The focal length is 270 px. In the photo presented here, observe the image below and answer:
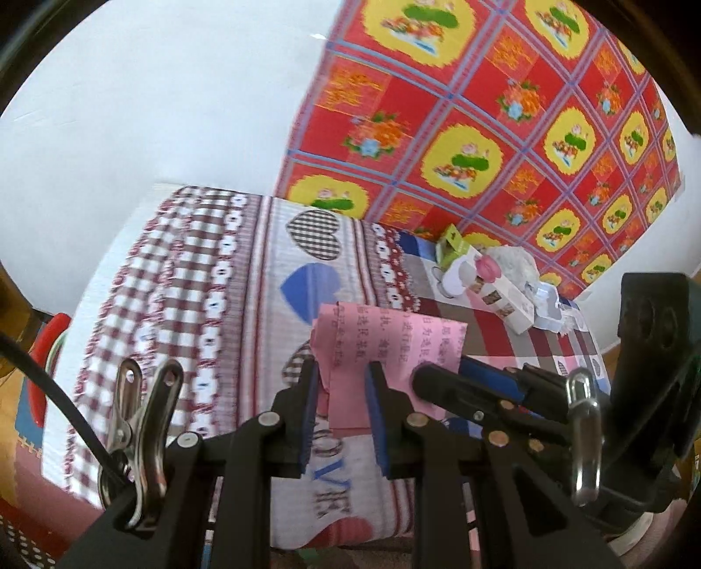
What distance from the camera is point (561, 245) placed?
42.5cm

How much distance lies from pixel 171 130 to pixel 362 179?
26.5 cm

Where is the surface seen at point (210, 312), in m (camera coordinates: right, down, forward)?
(-0.119, 0.013, 0.227)

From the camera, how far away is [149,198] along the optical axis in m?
0.274

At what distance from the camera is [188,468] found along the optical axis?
0.173 feet

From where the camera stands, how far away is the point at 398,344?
122mm

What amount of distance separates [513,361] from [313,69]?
0.468 m

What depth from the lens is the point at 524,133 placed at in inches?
9.71

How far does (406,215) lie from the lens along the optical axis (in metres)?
0.386

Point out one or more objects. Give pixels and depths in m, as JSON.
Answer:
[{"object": "folded pink paper", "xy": [386, 346], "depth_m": 0.122}, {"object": "bed", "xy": [246, 315], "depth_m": 0.239}, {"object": "white carton", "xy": [500, 293], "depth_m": 0.362}, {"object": "crumpled bag", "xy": [512, 258], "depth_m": 0.398}]

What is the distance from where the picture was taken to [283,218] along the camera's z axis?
32.4 centimetres

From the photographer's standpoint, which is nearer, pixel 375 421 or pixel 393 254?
pixel 375 421

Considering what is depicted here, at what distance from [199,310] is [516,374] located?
9.99 inches

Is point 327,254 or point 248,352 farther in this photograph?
point 327,254

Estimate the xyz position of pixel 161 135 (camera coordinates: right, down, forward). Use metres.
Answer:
(-0.230, -0.212, 0.241)

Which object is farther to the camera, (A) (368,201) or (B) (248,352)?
(A) (368,201)

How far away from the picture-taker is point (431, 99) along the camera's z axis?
22.7 cm

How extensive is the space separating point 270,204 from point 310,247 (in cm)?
8.4
